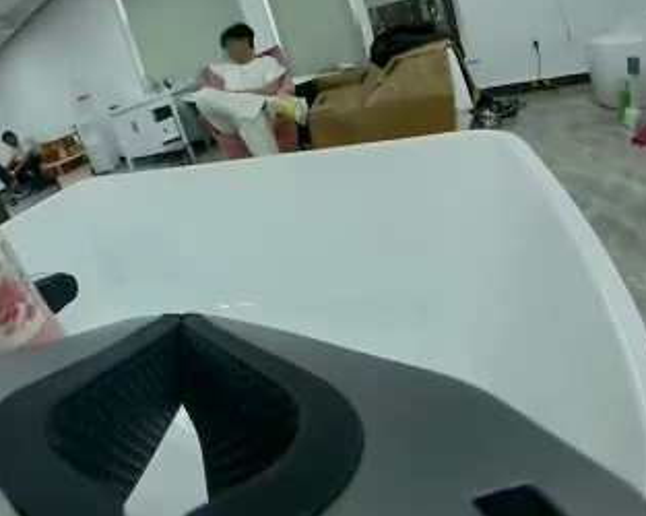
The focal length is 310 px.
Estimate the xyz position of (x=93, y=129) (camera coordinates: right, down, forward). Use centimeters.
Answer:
(-271.3, -146.9, 283.8)

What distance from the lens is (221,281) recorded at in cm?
103.3

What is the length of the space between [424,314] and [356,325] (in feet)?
0.602

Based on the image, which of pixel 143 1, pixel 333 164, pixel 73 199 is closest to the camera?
pixel 333 164

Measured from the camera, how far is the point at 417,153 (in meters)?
0.692

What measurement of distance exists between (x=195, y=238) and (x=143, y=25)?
3.157 m

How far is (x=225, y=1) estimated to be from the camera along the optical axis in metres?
2.239

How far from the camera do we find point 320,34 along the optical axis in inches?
97.59

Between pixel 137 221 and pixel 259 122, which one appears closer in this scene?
pixel 137 221

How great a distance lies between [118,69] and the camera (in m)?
2.643

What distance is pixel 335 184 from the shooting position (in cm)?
77.0

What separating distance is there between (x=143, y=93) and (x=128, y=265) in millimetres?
2851

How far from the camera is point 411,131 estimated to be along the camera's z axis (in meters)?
1.526

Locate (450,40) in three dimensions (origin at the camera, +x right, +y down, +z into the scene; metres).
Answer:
(0.713, -0.983, 1.357)

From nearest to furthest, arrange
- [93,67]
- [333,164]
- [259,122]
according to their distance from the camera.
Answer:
[333,164], [259,122], [93,67]

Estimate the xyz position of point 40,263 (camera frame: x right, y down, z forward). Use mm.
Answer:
(-1004, 93, 859)

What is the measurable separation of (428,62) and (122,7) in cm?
335.2

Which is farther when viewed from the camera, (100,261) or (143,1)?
(143,1)

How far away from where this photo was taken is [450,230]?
0.758 m

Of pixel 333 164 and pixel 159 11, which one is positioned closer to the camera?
pixel 333 164

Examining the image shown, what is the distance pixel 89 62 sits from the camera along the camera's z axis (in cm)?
258.1

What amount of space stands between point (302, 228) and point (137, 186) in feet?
1.982

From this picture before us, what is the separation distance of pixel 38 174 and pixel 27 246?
396.8cm
